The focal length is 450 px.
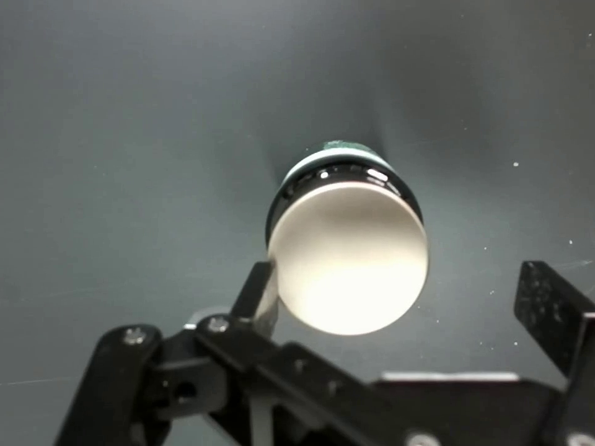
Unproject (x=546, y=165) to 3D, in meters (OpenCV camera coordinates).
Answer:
(0.144, -0.033, 0.257)

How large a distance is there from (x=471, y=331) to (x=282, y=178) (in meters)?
0.157

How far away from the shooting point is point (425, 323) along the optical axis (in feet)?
0.952

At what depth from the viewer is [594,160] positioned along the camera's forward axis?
255 mm

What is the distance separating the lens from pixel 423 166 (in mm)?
261

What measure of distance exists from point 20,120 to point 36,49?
41mm

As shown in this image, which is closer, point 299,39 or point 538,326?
point 538,326

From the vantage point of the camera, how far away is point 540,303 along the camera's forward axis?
0.142m

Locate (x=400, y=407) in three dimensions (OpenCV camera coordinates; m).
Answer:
(0.018, 0.032, 0.077)

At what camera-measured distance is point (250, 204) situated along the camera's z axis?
0.271 m

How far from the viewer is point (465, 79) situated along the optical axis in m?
0.245

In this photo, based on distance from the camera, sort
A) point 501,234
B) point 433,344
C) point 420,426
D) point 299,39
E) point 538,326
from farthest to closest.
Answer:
point 433,344, point 501,234, point 299,39, point 538,326, point 420,426

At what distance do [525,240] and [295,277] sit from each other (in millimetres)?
177

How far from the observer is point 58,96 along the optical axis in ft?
0.843

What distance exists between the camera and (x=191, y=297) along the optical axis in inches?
11.45

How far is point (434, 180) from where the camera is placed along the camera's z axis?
26.3 centimetres

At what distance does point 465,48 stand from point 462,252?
117 millimetres

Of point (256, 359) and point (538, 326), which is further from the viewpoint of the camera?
point (538, 326)

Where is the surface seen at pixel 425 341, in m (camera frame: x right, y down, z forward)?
(0.084, 0.078, 0.294)

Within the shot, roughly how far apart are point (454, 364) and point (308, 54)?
0.709 ft

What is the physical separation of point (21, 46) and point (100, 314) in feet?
0.531

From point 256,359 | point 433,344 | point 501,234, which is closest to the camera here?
point 256,359

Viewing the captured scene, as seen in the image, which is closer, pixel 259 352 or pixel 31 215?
pixel 259 352
